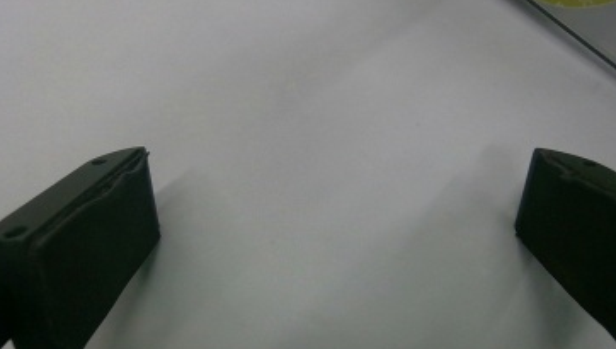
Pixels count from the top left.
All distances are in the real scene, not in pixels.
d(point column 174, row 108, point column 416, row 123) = 7.2 cm
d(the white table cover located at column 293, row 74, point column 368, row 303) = 7.0 cm
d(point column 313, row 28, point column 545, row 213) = 8.7 cm
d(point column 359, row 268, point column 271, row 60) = 6.9 cm
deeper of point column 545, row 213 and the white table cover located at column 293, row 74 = the white table cover located at column 293, row 74
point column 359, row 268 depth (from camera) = 9.4 cm
